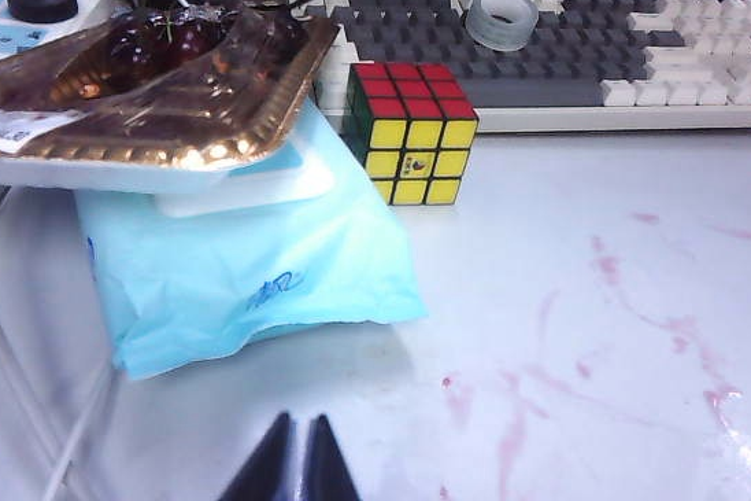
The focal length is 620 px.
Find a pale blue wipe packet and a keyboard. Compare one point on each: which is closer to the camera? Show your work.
Pale blue wipe packet: at (195, 287), depth: about 22.1 cm
Keyboard: at (609, 61), depth: about 43.8 cm
Depths: 22.1 < 43.8
Closer: pale blue wipe packet
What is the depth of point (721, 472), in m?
0.240
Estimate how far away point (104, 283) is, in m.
0.221
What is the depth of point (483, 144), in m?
0.402
